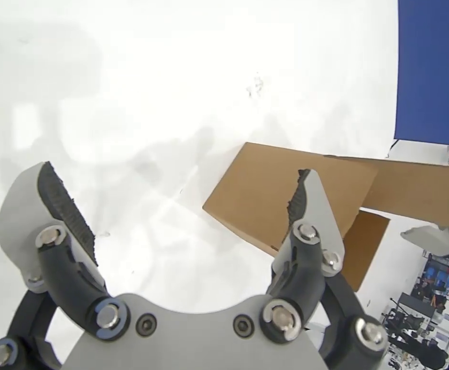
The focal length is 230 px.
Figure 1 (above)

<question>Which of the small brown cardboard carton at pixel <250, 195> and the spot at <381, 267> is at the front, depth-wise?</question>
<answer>Closer: the small brown cardboard carton at pixel <250, 195></answer>
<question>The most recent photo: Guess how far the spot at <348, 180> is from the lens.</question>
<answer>Estimated at 158 mm.</answer>
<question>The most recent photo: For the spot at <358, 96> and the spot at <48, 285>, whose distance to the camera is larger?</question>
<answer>My answer is the spot at <358, 96>.</answer>
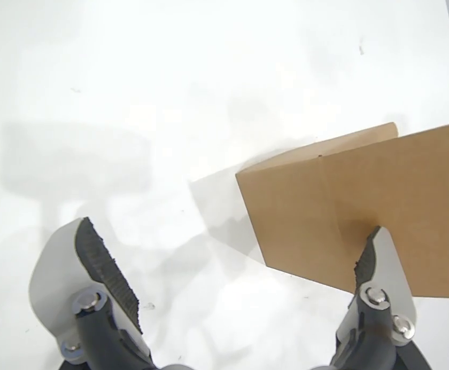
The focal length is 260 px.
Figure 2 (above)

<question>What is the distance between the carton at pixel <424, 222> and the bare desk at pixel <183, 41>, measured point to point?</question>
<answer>My estimate is 176 mm.</answer>
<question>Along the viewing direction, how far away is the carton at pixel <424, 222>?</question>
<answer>Its depth is about 102 mm.</answer>
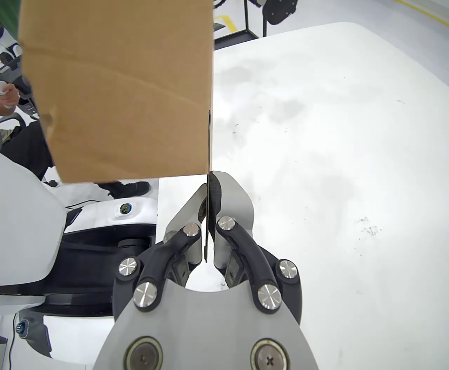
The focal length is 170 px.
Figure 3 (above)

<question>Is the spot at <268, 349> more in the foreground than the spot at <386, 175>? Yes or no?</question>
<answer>yes</answer>
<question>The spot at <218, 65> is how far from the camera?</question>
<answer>Maybe 467 mm.</answer>
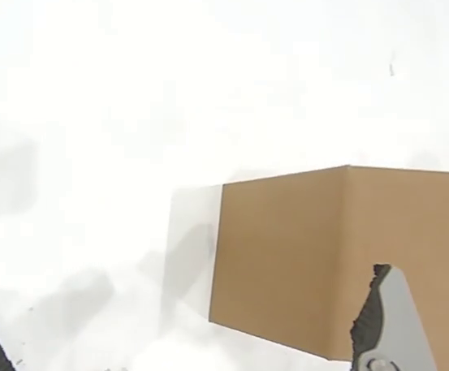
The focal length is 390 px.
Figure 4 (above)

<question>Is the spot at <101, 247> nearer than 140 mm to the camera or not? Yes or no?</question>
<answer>no</answer>
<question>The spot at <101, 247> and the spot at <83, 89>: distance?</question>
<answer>Close to 72 mm.</answer>
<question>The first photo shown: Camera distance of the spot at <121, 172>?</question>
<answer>That's 157 mm.</answer>
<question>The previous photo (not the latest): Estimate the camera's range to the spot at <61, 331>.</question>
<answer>It's roughly 505 mm from the lens.</answer>
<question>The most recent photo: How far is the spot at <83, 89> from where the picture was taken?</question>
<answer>The depth is 180 mm.</answer>
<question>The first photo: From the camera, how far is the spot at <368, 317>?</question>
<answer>Its depth is about 77 mm.</answer>
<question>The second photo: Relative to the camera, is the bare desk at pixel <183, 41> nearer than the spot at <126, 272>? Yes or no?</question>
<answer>no</answer>
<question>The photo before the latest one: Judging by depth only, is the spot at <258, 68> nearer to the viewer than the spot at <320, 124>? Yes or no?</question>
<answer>no</answer>
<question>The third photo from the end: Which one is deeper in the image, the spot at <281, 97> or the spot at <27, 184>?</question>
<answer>The spot at <281, 97> lies farther out.</answer>
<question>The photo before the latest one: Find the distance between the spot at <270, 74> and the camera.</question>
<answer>Roughly 393 mm.</answer>
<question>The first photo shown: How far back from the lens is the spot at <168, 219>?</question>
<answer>It's roughly 196 mm from the lens.</answer>
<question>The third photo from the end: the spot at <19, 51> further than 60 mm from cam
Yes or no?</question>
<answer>yes</answer>
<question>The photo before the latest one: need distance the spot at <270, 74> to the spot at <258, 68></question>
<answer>Looks like 45 mm.</answer>
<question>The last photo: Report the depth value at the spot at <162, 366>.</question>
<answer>Its depth is about 192 mm.</answer>
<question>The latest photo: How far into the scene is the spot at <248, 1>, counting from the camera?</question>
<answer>The spot at <248, 1> sits about 252 mm away.</answer>
